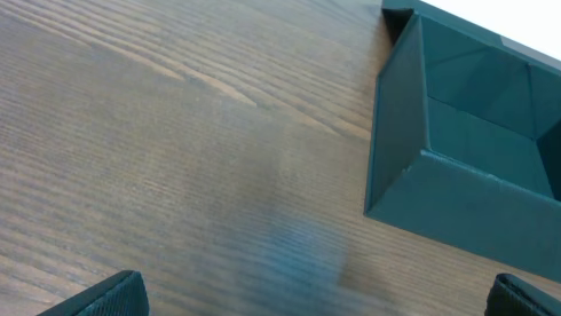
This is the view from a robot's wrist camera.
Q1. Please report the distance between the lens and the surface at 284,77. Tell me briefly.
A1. It's about 13.4 in away.

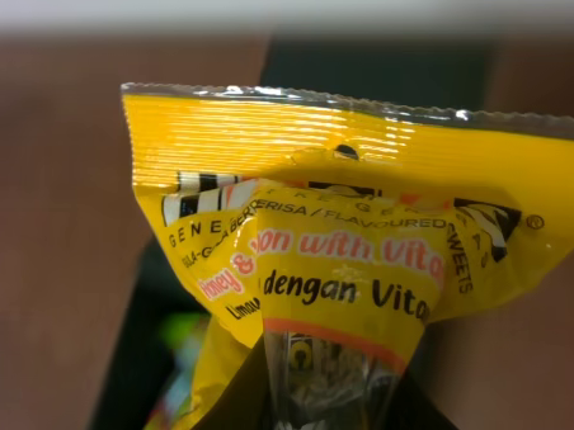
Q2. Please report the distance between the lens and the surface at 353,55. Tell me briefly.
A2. It's about 13.5 in away.

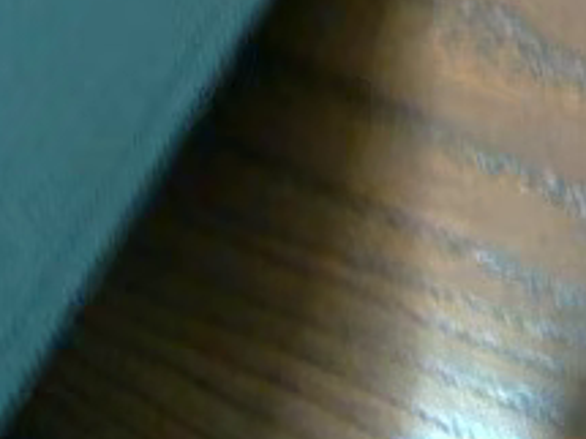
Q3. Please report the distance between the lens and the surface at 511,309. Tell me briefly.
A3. It's about 4.6 in away.

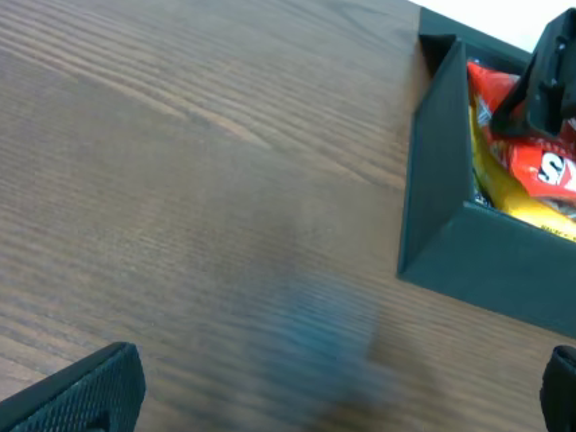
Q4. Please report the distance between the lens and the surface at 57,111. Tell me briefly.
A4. It's about 11.1 in away.

